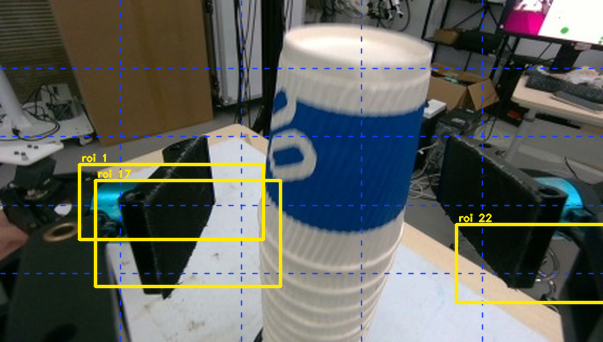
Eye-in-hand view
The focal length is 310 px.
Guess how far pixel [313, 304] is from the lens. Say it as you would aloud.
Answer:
fifteen centimetres
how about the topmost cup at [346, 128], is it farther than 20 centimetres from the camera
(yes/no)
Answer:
no
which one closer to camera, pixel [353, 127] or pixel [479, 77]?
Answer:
pixel [353, 127]
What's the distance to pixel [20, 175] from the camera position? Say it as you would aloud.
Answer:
thirty-six centimetres
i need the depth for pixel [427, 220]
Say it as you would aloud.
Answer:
one hundred seventy-five centimetres
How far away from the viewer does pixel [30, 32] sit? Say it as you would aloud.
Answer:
two hundred one centimetres
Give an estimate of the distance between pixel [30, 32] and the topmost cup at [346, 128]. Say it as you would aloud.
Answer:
two hundred seventy-six centimetres
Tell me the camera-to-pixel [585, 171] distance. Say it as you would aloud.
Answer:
one hundred ninety-four centimetres
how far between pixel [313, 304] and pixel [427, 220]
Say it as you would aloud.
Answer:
one hundred seventy-five centimetres
